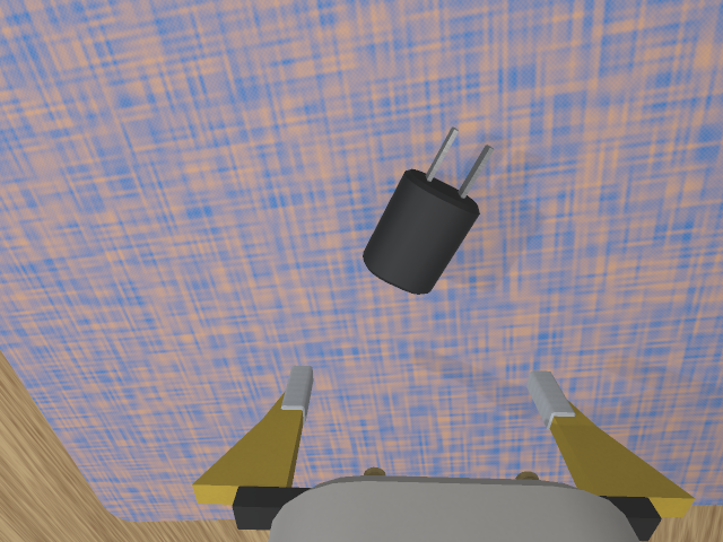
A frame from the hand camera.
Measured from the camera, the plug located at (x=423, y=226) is 12.4 centimetres away.
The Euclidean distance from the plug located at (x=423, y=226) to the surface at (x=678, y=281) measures 11.1 centimetres.
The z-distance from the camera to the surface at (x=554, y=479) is 20.5 centimetres.
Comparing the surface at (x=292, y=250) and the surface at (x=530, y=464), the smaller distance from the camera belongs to the surface at (x=292, y=250).
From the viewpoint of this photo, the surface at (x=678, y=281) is 15.3 centimetres away.
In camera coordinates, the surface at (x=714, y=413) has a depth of 18.0 centimetres.
